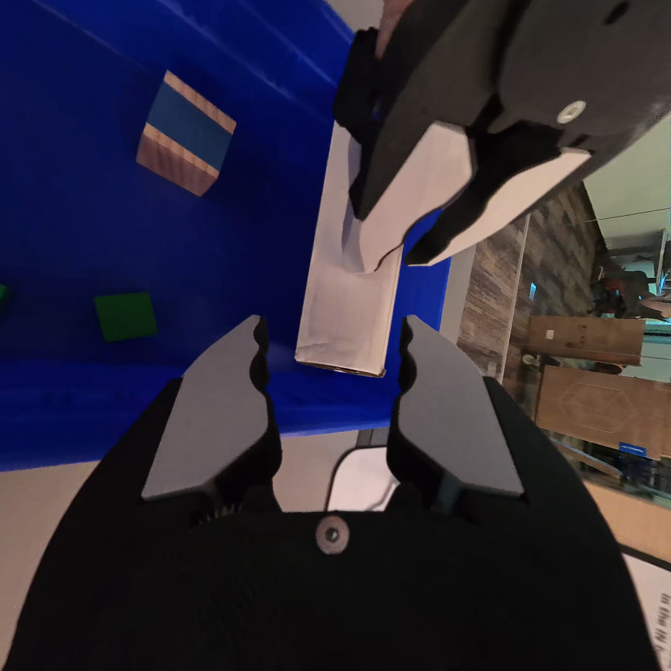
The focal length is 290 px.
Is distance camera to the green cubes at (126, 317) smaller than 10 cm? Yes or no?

no

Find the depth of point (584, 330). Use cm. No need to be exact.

around 247 cm

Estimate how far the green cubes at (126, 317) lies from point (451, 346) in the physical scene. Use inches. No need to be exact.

around 7 in

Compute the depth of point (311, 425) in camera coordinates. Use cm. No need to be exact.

around 16 cm

